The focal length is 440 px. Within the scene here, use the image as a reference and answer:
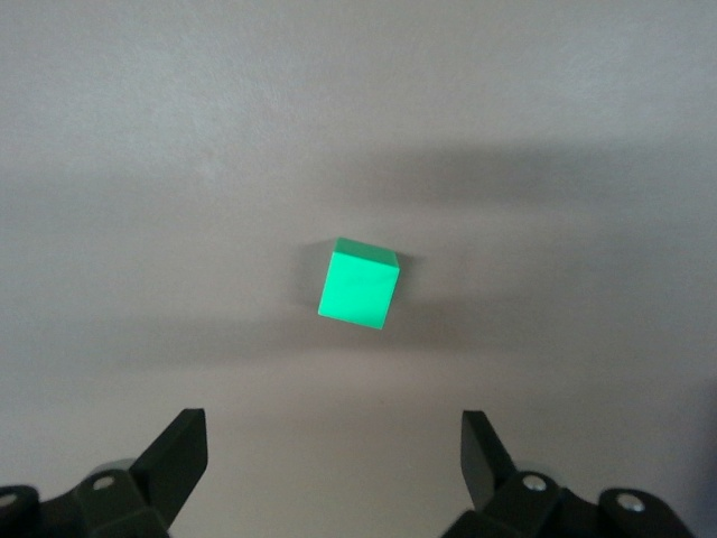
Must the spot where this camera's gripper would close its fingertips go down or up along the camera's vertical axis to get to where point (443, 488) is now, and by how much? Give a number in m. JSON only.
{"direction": "down", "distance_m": 0.083}

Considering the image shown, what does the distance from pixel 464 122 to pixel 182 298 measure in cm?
18.8

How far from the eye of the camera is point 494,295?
0.253 meters

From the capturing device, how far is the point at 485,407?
274mm

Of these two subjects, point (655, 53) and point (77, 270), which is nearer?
point (655, 53)

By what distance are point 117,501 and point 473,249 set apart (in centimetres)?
20.1

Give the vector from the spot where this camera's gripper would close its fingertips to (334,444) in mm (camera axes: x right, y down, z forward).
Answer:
(-8, 50, 120)

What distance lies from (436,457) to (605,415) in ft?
0.365

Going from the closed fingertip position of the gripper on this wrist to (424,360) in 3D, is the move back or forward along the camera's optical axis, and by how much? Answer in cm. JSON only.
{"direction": "forward", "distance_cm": 10.2}

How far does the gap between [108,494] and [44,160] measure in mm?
210

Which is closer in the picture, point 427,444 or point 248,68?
point 248,68

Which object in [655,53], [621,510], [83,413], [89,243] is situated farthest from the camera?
[83,413]

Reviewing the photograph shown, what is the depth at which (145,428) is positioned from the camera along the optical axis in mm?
283

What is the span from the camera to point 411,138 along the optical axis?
0.751ft

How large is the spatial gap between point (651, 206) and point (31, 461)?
1.379 ft

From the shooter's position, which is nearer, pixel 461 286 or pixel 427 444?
pixel 461 286

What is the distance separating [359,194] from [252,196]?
5.9 cm

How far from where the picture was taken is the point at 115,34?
0.216 meters

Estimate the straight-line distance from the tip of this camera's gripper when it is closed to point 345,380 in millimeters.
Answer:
107

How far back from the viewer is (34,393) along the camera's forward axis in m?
0.277

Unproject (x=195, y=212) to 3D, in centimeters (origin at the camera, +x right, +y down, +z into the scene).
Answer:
(-9.3, -3.4, 24.2)

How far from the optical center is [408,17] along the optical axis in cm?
21.2

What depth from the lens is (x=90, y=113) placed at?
0.227 meters

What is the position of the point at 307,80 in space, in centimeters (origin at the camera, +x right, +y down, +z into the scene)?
(-2.8, -9.9, 22.2)

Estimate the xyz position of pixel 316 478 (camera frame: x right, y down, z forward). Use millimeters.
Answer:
(-31, 138, 293)

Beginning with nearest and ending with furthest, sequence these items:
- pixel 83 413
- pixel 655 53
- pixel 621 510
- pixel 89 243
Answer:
1. pixel 621 510
2. pixel 655 53
3. pixel 89 243
4. pixel 83 413

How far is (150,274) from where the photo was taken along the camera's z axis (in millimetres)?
253
